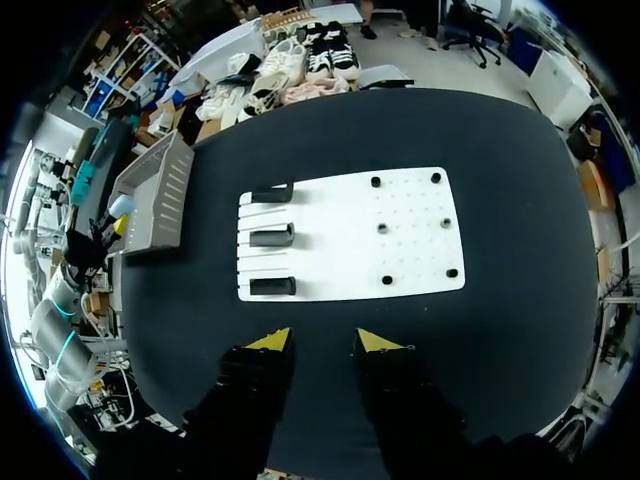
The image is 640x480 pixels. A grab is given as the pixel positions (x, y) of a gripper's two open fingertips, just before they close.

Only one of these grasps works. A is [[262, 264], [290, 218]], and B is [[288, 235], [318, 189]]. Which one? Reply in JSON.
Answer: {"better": "A", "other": "finger_hits_object"}

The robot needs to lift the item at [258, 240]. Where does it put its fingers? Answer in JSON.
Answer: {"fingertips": [[277, 224], [278, 256]]}

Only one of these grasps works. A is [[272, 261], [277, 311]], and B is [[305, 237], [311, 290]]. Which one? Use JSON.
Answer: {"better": "A", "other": "misses"}

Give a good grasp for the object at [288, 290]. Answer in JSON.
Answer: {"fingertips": [[275, 269], [277, 302]]}

